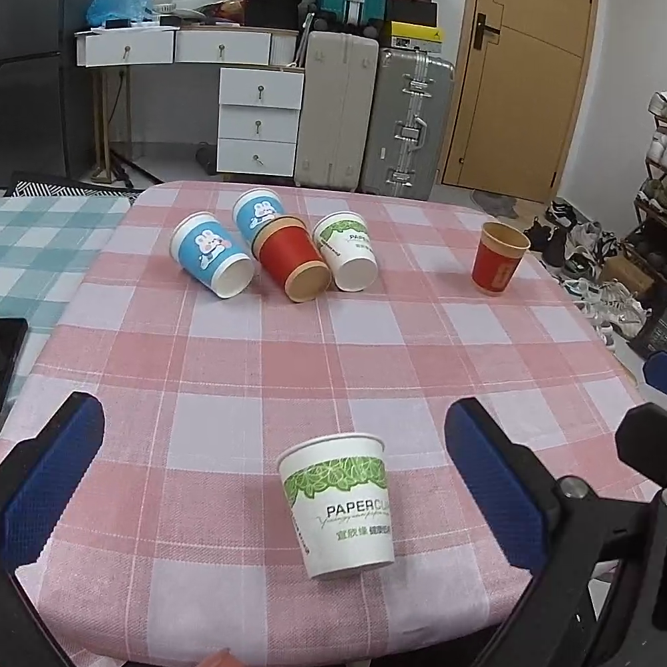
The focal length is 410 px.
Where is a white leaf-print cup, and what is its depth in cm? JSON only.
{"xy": [348, 251], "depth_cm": 47.5}
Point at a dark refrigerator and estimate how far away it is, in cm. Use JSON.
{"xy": [41, 39], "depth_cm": 138.9}
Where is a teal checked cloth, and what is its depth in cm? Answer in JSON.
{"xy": [17, 240], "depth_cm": 69.3}
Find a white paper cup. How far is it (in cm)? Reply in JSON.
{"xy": [337, 503], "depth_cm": 21.1}
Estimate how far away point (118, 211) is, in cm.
81.5
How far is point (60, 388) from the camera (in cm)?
32.9
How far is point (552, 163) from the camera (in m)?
2.299
